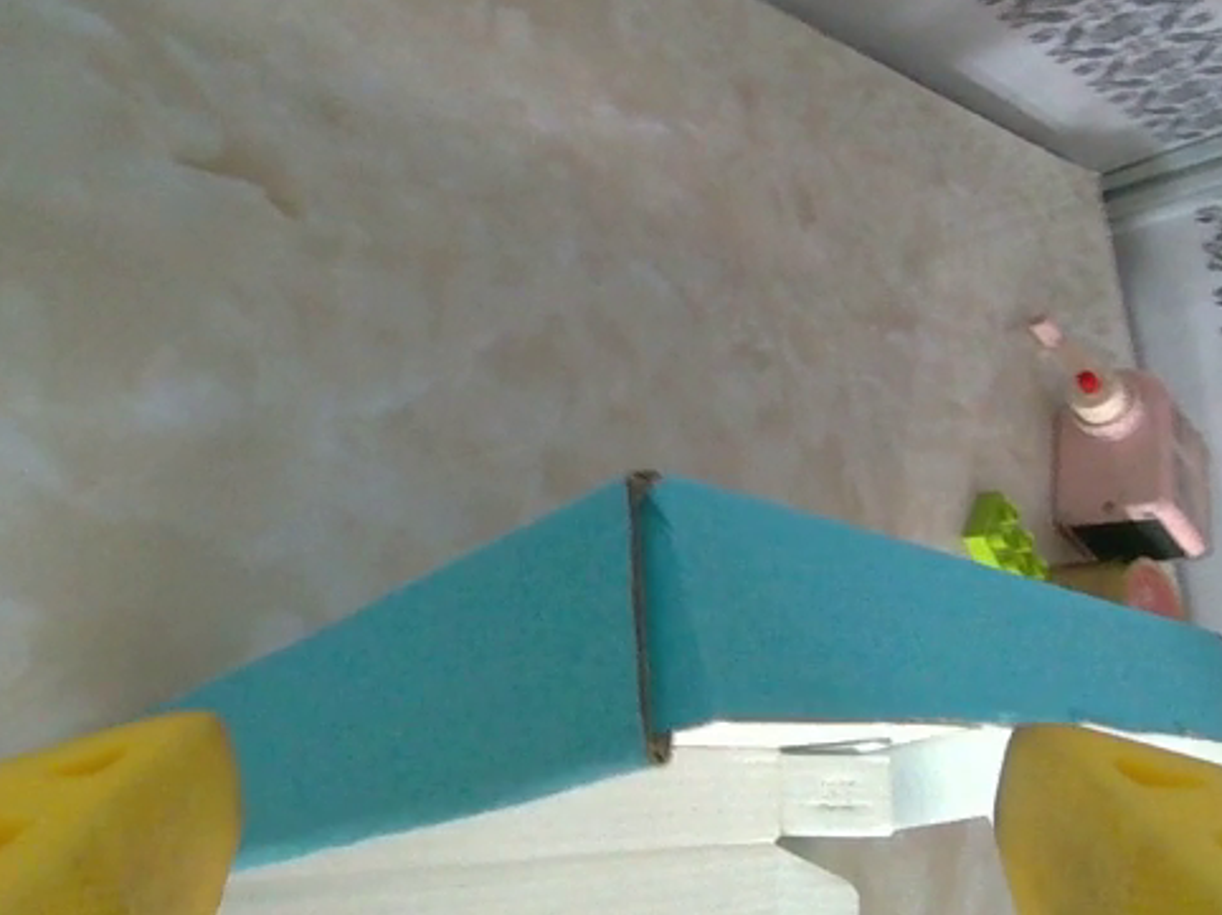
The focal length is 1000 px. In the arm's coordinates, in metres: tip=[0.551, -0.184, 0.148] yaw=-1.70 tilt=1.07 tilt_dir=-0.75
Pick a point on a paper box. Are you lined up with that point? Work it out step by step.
Paper box: at (878, 639)
Going straight down, the gripper lands at: (574, 769)
Error right in the image ≈ 0.038 m
Error up in the image ≈ 0.015 m
Image right, in the arm's axes = (cos(yaw), sin(yaw)) = (cos(-1.70), sin(-1.70)) = (-0.129, -0.992)
Image up, in the arm's axes = (-sin(yaw), cos(yaw)) = (0.992, -0.129)
Move = error right × image right + error up × image up = 0.038 × (-0.129, -0.992) + 0.015 × (0.992, -0.129) = (0.010, -0.040) m
New position = tip + move = (0.551, -0.184) + (0.010, -0.040) = (0.561, -0.224) m
Length of the move = √(0.010² + (-0.040)²) = 0.041 m
Lined up (within 0.02 m)? 0.041 ≥ 0.02, so no
